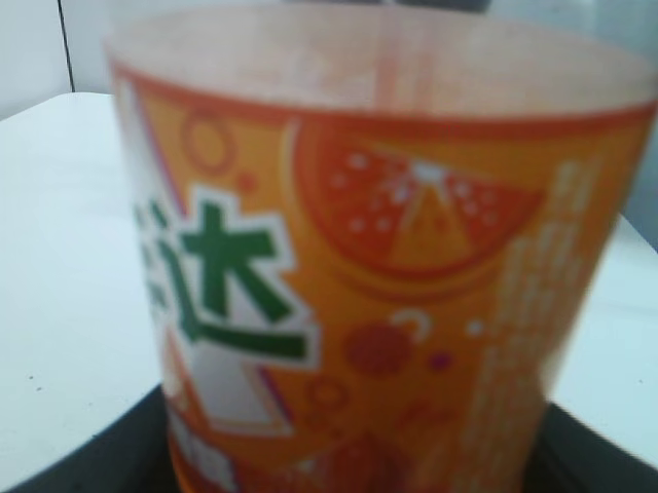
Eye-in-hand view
**Question:** The spot at (x=46, y=57) is how far from the spot at (x=586, y=377)? Answer in inches. Reply in plain English.
**Answer:** Measured point to point, the spot at (x=586, y=377) and the spot at (x=46, y=57) are 24.3 inches apart.

**Question:** Estimate the camera's range to the spot at (x=90, y=231). Answer in inches. Reply in plain English.
**Answer:** The camera is separated from the spot at (x=90, y=231) by 12.5 inches.

**Question:** Am I right that the spot at (x=46, y=57) is closer to the camera than the spot at (x=16, y=377), or not?
**Answer:** no

**Question:** The spot at (x=597, y=354) or the spot at (x=645, y=303), which one's closer? Reply in plain English.
**Answer:** From the camera's viewpoint, the closer of the spot at (x=645, y=303) and the spot at (x=597, y=354) is the spot at (x=597, y=354).

**Question:** the depth at the spot at (x=38, y=307)? Answer in inches. Reply in plain English.
**Answer:** Relative to the camera, the spot at (x=38, y=307) sits at a depth of 9.8 inches.

**Question:** Report the depth value at the spot at (x=586, y=377). Answer in inches. Reply in plain English.
**Answer:** The spot at (x=586, y=377) lies at roughly 9.1 inches from the camera.

